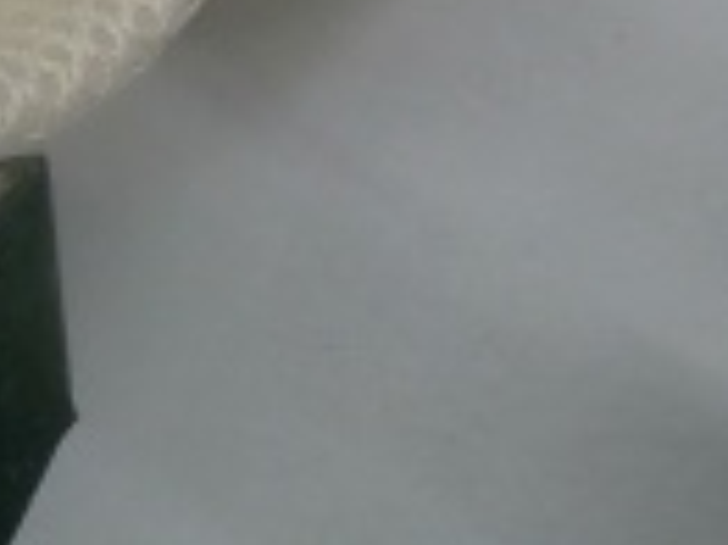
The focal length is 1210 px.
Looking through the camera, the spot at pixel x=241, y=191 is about 158 mm away.
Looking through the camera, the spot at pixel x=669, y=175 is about 148 mm away.
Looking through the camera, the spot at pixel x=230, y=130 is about 162 mm away.
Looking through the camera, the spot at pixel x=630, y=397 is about 137 mm away.
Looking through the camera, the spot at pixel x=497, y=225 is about 149 mm away.
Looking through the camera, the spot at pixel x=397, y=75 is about 161 mm away.
